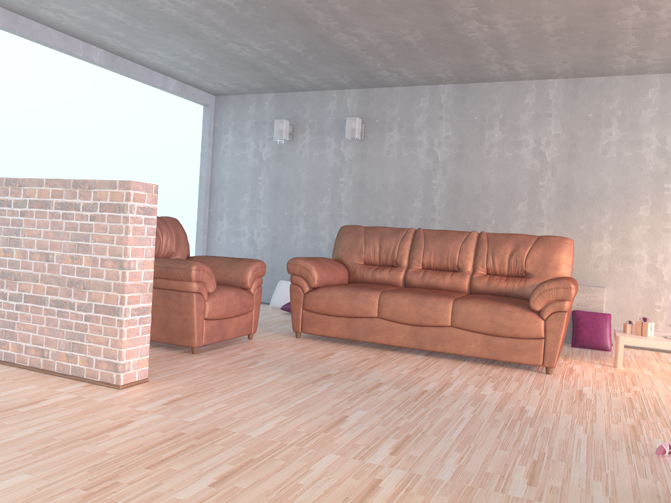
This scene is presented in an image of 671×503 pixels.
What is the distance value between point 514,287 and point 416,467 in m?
2.69

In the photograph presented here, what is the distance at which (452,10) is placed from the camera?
4054 millimetres

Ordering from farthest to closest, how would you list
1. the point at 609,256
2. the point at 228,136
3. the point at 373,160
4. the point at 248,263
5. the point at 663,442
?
the point at 228,136 → the point at 373,160 → the point at 609,256 → the point at 248,263 → the point at 663,442

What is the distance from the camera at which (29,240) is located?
3.21 m

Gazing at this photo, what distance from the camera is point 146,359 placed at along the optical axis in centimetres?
310

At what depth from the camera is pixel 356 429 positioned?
2.55 metres

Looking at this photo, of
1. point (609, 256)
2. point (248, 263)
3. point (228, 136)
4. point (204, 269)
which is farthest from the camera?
point (228, 136)

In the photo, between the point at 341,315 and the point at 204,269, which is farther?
the point at 341,315

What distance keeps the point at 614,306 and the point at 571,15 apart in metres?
2.67

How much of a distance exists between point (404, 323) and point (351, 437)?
1.94 m

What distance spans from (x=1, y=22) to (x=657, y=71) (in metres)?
5.48

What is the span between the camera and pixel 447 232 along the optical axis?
5019mm

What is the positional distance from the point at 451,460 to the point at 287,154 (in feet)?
16.2

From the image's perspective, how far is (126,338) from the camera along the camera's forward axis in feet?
9.70

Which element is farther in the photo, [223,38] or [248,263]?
[223,38]

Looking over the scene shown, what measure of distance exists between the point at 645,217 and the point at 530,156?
1165 mm

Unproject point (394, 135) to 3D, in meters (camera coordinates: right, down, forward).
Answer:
(0.63, -1.24, 6.18)

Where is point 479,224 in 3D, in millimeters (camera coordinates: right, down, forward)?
(1439, -266, 5815)

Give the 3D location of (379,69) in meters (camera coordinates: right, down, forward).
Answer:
(0.43, -1.75, 5.58)

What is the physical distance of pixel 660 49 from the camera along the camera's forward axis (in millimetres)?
4566

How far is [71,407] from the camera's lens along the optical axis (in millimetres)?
2614

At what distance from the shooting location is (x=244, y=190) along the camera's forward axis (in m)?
6.94

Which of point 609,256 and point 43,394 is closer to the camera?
point 43,394
